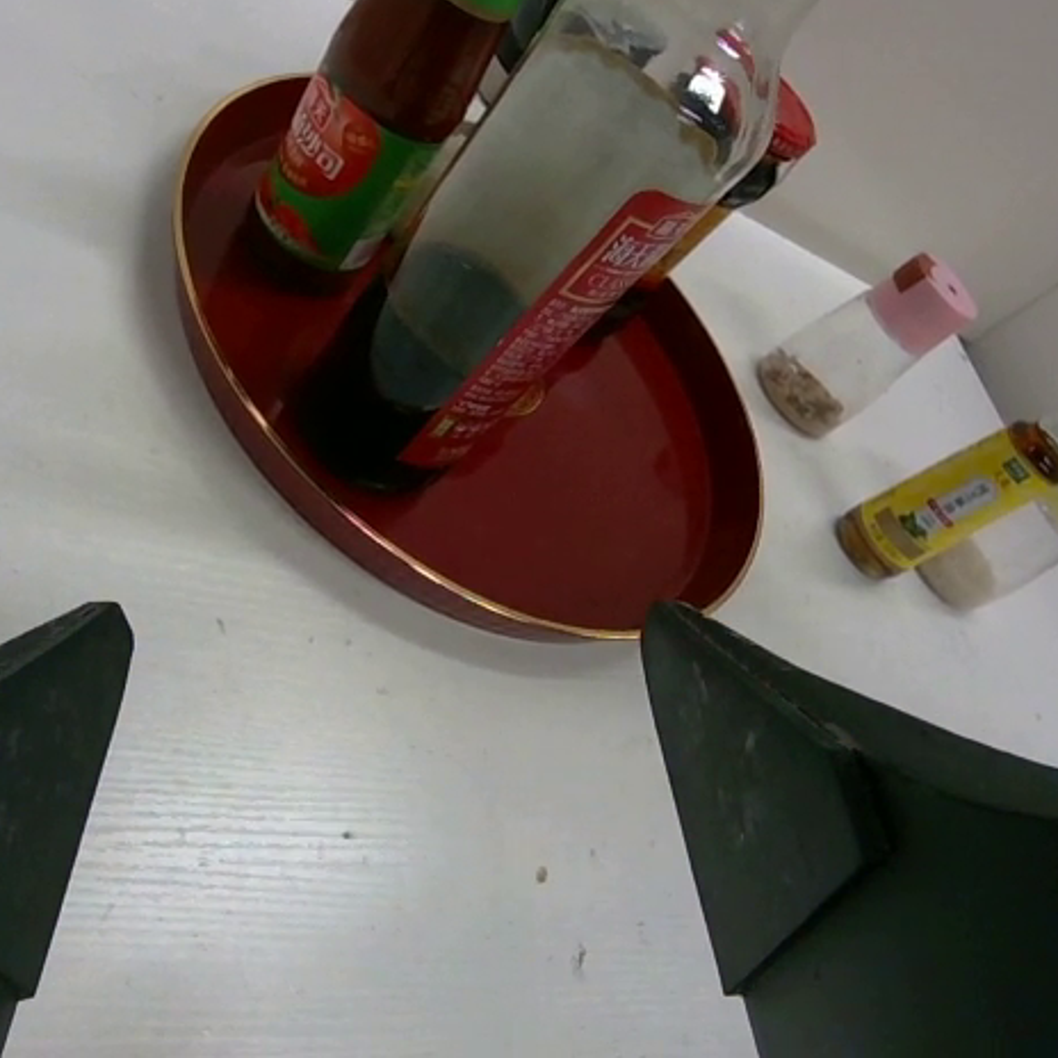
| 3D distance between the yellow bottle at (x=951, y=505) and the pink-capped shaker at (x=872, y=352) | 0.101m. |
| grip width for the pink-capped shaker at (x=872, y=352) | 0.054m. |
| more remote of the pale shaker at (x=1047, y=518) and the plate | The pale shaker. |
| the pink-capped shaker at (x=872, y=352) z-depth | 0.499m. |
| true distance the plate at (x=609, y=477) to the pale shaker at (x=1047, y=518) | 0.266m. |
